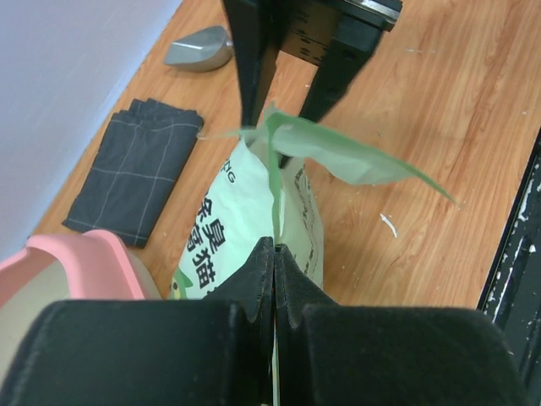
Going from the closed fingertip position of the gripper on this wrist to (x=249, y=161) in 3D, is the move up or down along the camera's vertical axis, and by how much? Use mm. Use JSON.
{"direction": "up", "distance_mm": 47}

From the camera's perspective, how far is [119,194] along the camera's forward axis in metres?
0.54

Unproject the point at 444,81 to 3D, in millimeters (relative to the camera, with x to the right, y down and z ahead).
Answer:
(221, -163, 429)

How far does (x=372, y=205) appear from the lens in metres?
0.40

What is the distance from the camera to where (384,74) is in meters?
0.47

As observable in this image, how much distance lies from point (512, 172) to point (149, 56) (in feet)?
2.25

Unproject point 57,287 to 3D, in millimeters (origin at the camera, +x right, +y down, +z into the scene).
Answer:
(-326, 121, 489)

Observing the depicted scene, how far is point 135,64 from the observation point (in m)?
0.70

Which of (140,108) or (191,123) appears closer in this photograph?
(191,123)

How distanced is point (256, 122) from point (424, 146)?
262 millimetres

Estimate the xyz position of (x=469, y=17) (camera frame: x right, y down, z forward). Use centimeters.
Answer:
(26.7, -26.0, 44.9)

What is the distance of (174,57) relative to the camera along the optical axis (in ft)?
2.00

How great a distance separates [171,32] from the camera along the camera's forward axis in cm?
69.7

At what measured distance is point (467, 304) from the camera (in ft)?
1.09

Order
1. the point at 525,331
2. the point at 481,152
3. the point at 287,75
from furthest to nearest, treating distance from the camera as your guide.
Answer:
the point at 287,75 → the point at 481,152 → the point at 525,331

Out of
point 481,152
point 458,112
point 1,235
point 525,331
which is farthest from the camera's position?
point 1,235

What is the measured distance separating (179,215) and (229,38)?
0.32m

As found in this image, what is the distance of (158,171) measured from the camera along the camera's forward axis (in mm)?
526

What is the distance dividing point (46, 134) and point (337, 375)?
2.435 feet

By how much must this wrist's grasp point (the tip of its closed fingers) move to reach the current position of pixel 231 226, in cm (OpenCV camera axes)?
(-3.0, -0.5, 7.8)

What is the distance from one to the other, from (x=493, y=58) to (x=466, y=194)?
0.624ft

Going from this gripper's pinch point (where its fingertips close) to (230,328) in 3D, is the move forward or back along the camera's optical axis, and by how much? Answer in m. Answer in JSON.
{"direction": "back", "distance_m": 0.112}

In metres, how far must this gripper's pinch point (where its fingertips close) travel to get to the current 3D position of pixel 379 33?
0.11

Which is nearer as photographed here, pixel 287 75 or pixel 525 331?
pixel 525 331

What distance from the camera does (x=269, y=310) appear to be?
0.07 m

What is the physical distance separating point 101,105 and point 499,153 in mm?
702
